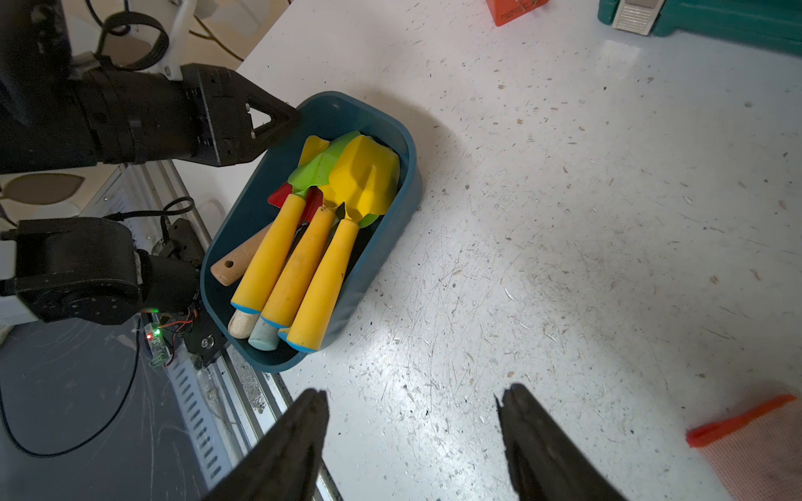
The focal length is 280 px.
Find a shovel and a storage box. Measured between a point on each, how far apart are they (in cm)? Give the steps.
Shovel: pixel (336, 255), depth: about 24.2 cm
Storage box: pixel (391, 129), depth: about 26.0 cm
Difference in the image plane: about 11.8 cm
Depth difference = 26.0 - 24.2 = 1.8 cm
Total distance = sqrt(difference in the image plane^2 + depth difference^2) = sqrt(11.8^2 + 1.8^2) = 11.9 cm
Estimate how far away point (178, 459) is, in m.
0.327
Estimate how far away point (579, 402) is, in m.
0.219
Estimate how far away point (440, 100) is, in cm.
31.0
